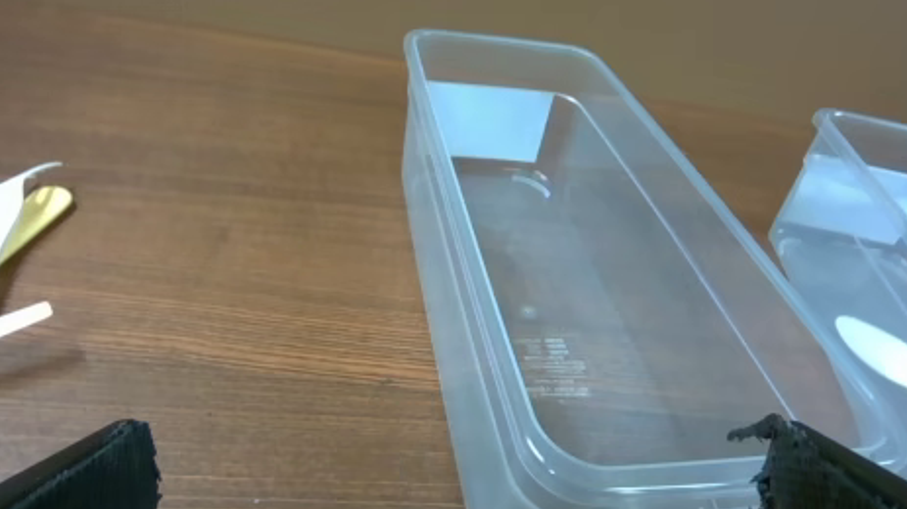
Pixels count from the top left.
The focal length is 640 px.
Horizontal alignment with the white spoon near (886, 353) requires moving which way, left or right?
right
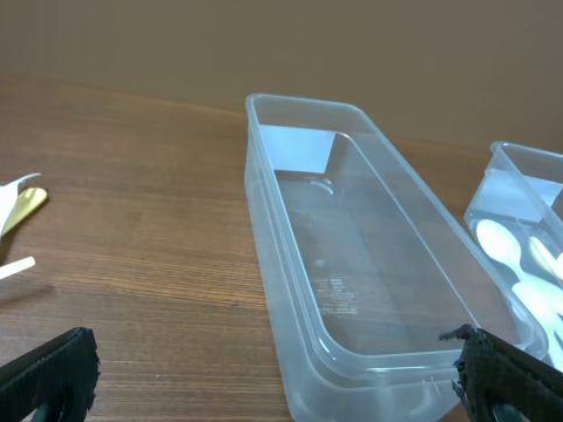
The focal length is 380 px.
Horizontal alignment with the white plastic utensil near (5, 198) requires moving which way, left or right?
left
